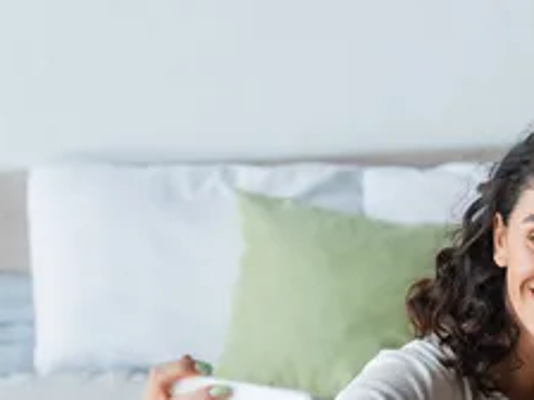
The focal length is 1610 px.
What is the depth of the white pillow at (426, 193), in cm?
268.2
